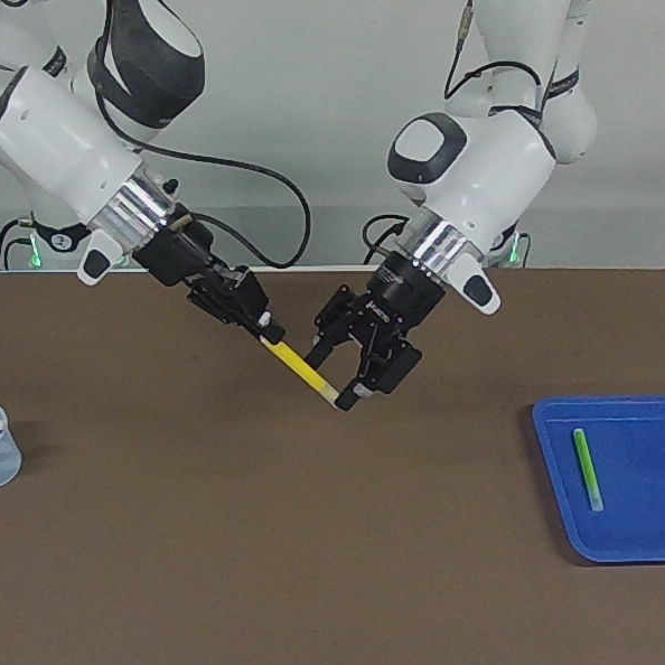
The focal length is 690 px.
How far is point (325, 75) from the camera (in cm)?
161.5
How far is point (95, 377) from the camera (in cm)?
109.9
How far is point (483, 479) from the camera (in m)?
1.000
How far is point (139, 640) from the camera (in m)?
0.859
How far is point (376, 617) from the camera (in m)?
0.882
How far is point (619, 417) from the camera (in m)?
1.058
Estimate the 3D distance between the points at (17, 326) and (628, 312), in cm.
105.0
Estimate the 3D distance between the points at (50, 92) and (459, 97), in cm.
77.4
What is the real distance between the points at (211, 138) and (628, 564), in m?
1.365
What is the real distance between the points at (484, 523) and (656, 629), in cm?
24.5
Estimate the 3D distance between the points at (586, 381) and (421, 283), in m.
0.528
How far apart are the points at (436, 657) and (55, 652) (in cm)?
47.2
